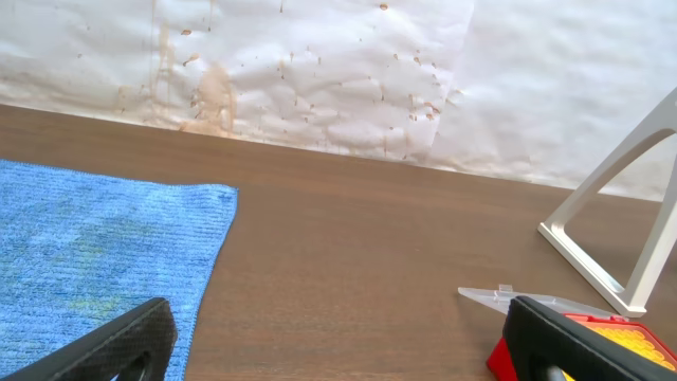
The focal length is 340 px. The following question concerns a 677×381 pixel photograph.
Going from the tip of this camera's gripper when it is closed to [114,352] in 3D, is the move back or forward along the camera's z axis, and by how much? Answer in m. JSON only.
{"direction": "back", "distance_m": 0.020}

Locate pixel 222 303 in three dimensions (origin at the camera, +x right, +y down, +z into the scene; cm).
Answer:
(-9.5, 9.7, 29.9)

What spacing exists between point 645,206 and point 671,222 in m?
0.454

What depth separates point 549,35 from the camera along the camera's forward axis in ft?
1.876

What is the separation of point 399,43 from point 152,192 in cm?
43.0

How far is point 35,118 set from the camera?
529mm

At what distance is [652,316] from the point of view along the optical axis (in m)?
0.396

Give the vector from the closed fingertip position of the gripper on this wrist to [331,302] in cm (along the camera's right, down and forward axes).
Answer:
(0.0, 6.9, 22.8)

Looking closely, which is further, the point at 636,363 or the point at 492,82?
the point at 492,82

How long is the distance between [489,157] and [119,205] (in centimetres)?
62.2

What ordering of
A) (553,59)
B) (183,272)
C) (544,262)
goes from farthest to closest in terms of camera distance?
(553,59) → (544,262) → (183,272)

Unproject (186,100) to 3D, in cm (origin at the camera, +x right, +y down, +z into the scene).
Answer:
(-24.0, -15.3, 56.9)

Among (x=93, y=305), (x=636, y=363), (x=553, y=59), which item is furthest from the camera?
(x=553, y=59)

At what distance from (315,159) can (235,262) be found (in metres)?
0.289

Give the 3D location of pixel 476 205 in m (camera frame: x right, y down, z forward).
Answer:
(0.237, 0.023, 0.558)

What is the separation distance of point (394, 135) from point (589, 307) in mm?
381

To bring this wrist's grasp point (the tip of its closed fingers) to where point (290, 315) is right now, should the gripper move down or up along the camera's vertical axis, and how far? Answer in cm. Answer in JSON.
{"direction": "down", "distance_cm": 7.4}

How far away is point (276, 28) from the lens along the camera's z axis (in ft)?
1.740

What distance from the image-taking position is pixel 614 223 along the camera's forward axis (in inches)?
23.72

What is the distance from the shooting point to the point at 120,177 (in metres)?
0.435

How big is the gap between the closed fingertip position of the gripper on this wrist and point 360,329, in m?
0.226

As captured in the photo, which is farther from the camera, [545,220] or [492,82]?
[492,82]

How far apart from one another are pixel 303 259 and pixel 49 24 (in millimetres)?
518

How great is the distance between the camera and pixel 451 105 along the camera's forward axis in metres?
0.611

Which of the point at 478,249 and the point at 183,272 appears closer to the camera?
the point at 183,272

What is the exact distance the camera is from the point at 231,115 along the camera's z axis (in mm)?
588

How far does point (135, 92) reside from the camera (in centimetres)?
55.7
